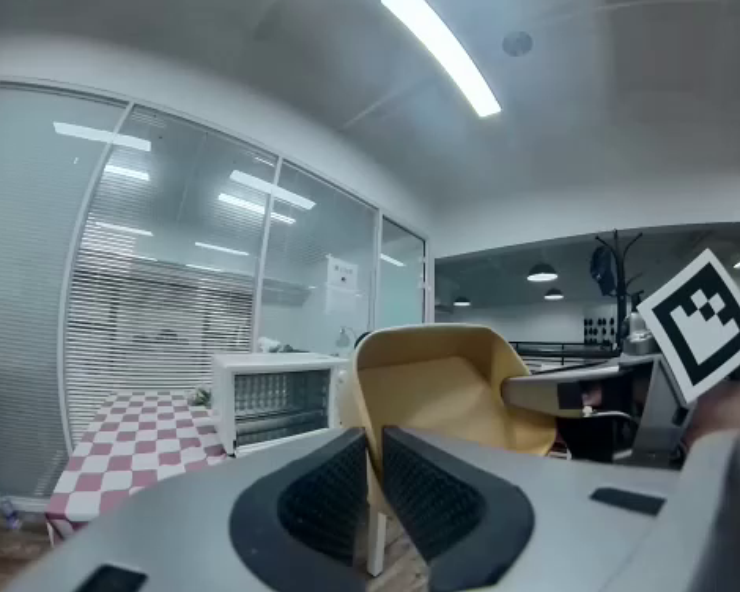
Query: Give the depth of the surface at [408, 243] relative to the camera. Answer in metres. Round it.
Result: 2.69 m
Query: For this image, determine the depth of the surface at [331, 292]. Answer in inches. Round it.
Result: 73 in
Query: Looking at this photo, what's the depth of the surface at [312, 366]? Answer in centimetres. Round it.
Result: 72 cm
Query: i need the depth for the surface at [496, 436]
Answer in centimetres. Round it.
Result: 17 cm
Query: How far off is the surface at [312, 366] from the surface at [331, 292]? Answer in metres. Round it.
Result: 1.17 m
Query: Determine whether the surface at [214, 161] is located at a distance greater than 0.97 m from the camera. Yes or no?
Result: Yes
